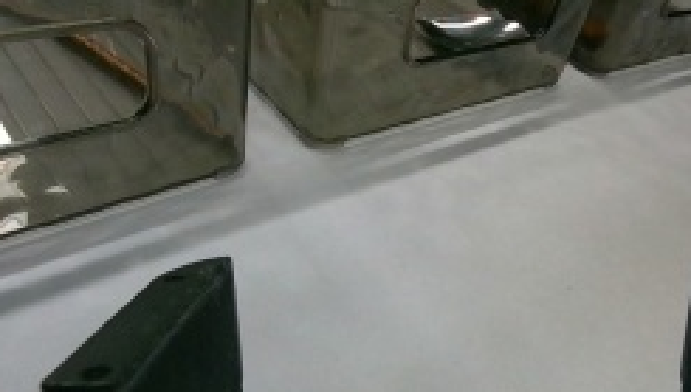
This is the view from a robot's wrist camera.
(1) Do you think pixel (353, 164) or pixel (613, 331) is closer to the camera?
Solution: pixel (613, 331)
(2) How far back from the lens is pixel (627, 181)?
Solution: 0.252 m
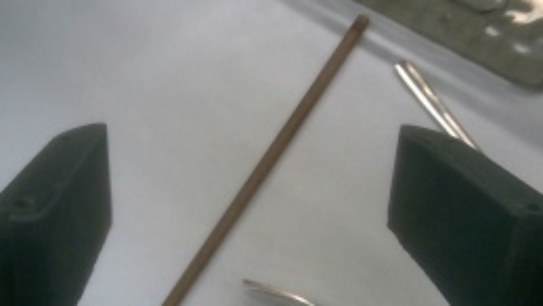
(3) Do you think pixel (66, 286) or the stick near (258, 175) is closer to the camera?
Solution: pixel (66, 286)
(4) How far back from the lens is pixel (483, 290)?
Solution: 0.082 m
